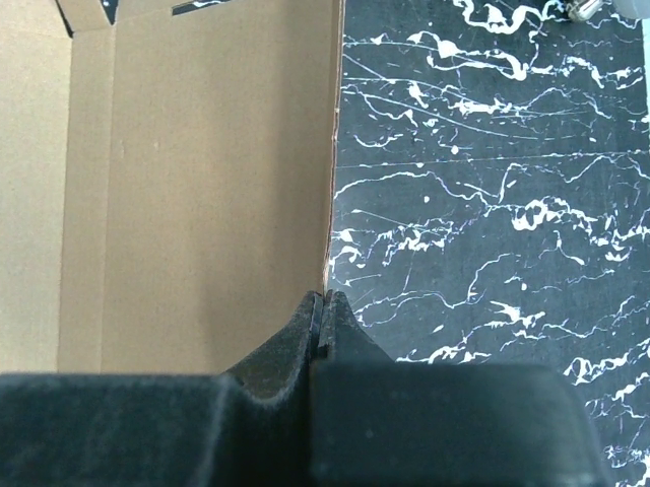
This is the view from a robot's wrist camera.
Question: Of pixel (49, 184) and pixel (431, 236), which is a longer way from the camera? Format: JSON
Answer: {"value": "pixel (431, 236)"}

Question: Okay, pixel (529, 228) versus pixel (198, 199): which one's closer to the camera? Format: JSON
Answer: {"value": "pixel (198, 199)"}

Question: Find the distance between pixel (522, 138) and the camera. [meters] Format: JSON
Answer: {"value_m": 0.376}

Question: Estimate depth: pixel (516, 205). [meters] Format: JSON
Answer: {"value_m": 0.374}

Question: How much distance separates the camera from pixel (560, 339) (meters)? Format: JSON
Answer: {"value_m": 0.394}

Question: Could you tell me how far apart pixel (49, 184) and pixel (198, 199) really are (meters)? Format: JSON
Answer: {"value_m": 0.108}

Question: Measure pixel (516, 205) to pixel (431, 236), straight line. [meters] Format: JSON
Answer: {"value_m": 0.094}

